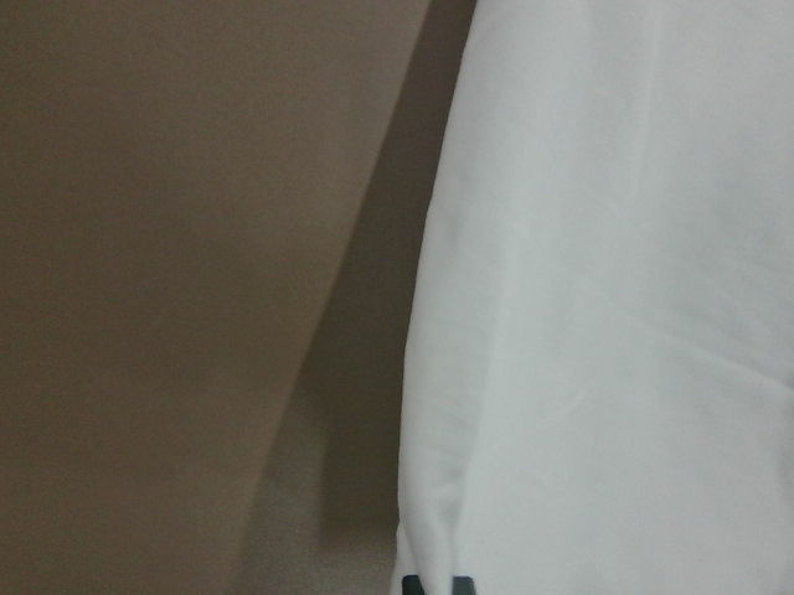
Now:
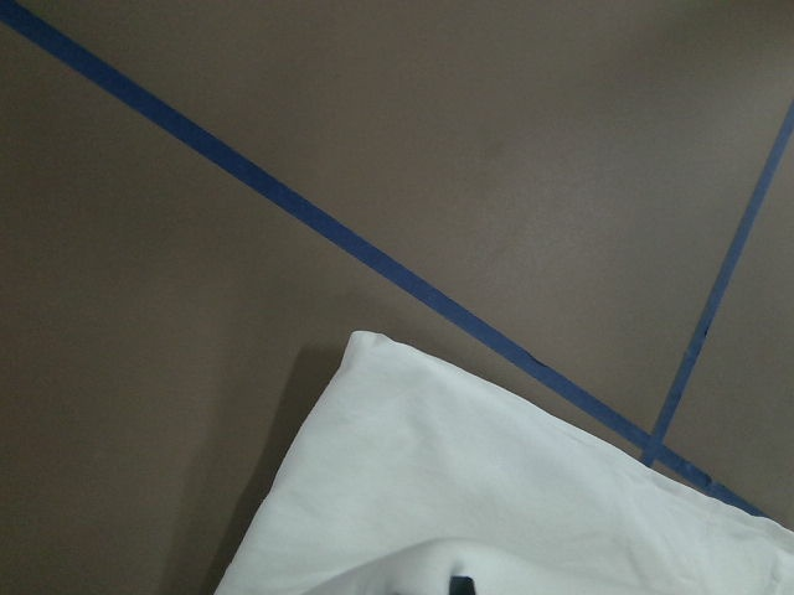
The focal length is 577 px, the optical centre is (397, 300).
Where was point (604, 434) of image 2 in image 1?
out of view
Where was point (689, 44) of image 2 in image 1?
out of view
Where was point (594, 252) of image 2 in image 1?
out of view
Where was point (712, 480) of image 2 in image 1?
out of view
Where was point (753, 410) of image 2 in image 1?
out of view
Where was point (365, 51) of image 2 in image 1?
out of view
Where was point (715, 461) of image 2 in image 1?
out of view
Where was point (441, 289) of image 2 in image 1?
out of view
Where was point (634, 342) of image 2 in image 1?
out of view
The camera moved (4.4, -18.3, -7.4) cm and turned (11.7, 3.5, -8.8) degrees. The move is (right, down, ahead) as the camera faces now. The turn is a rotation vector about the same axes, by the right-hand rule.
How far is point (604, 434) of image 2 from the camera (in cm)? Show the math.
Match in image 1: out of view, so can't triangulate
Depth ≈ 32.4 cm
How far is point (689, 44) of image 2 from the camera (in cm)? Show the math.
Match in image 1: out of view, so can't triangulate
Depth ≈ 35.6 cm
